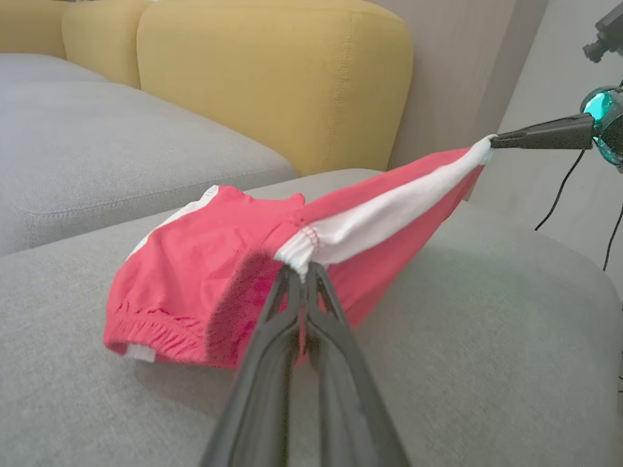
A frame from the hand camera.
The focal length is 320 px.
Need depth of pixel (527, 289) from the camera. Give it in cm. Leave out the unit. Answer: 36.1
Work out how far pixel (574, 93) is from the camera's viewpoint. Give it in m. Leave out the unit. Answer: 0.848
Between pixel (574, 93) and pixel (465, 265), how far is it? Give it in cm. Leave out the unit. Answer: 81.4
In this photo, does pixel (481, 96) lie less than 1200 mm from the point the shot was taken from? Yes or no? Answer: Yes.
